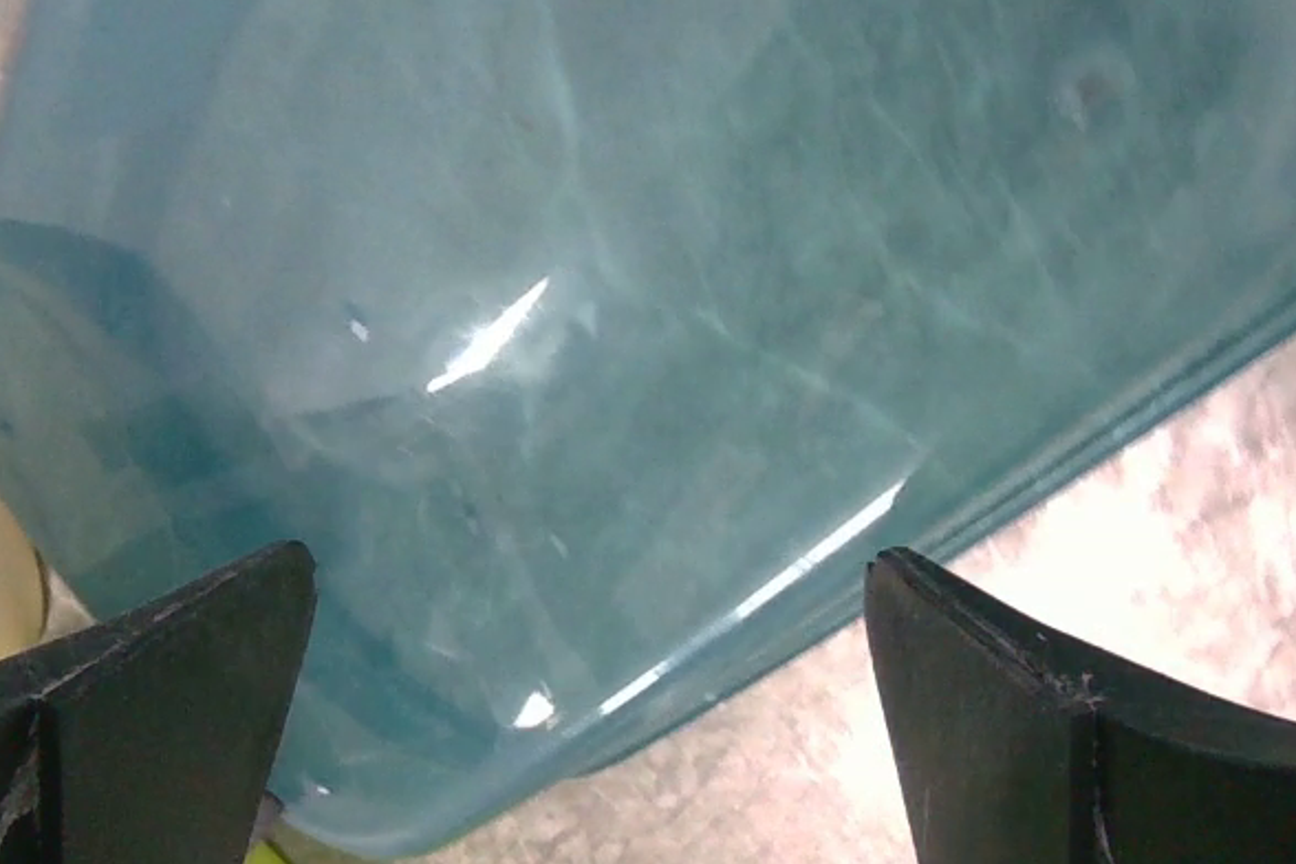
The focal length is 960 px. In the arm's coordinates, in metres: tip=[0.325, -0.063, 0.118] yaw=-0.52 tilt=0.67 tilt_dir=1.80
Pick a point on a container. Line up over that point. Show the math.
Container: at (605, 267)
Where the gripper would land: (812, 370)
Offset right in the picture ≈ -0.058 m
Offset up in the picture ≈ 0.020 m
Picture right, in the arm's axes = (cos(yaw), sin(yaw)) = (cos(-0.52), sin(-0.52)) = (0.868, -0.497)
Picture up, in the arm's axes = (-sin(yaw), cos(yaw)) = (0.497, 0.868)
Move = offset right × picture right + offset up × picture up = -0.058 × (0.868, -0.497) + 0.020 × (0.497, 0.868) = (-0.040, 0.046) m
Target = tip + move = (0.325, -0.063) + (-0.040, 0.046) = (0.285, -0.017) m
Distance to move = √((-0.040)² + 0.046²) = 0.061 m
Lined up already (within 0.02 m)? 0.061 ≥ 0.02, so no
